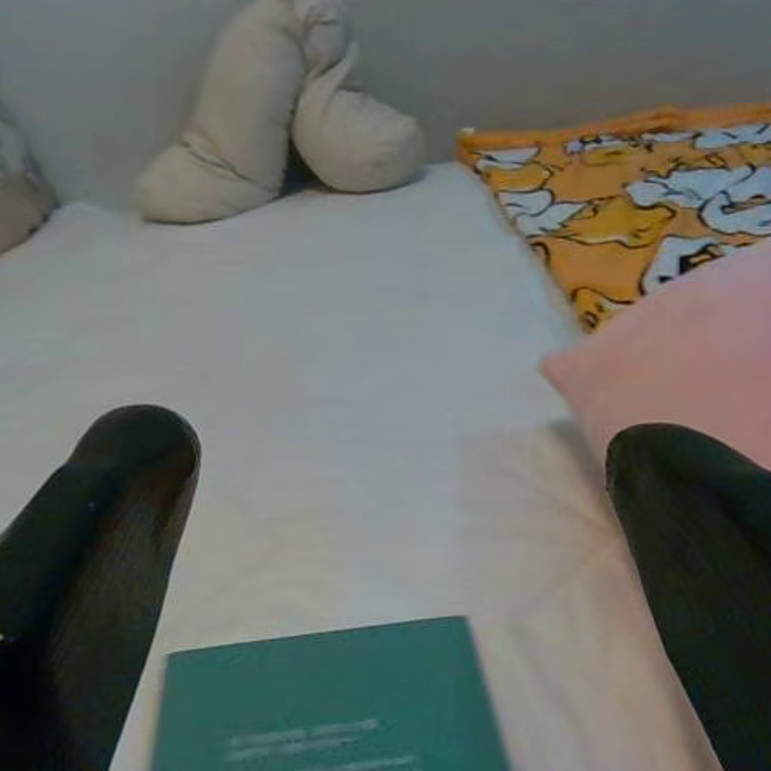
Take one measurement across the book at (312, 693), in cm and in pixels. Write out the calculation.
True size ≈ 15.1 cm
Edge pixels: (163, 693), (487, 693)
Apparent size = 487 − 163 = 324 px
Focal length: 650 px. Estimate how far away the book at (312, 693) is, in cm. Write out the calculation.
Depth = focal length × true size ÷ apparent size = 650 × 15.1 ÷ 324 = 30.3 cm
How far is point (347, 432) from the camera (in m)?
0.478
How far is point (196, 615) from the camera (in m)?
0.347
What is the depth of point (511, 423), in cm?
45.8
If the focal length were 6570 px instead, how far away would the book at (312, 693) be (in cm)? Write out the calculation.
Depth = focal length × true size ÷ apparent size = 6570 × 15.1 ÷ 324 = 306.2 cm
